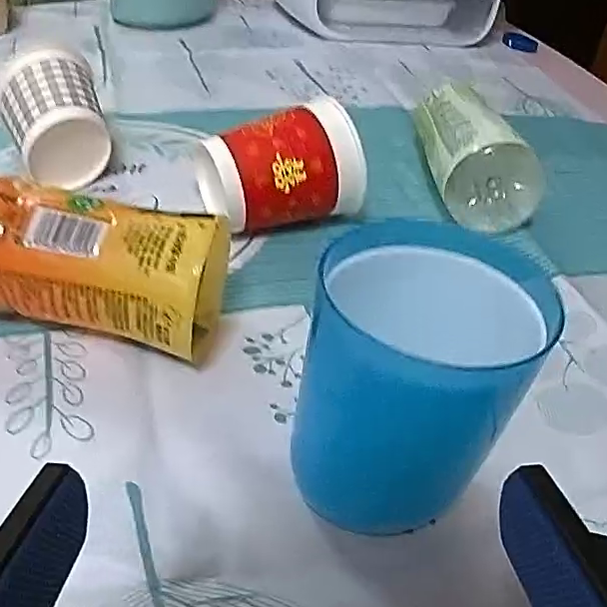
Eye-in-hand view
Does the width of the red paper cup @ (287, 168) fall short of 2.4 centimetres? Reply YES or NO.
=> NO
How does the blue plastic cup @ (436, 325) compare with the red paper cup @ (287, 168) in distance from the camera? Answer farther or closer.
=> closer
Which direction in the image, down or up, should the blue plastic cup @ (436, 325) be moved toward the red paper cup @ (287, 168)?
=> up
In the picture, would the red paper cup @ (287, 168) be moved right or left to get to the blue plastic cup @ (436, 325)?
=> right
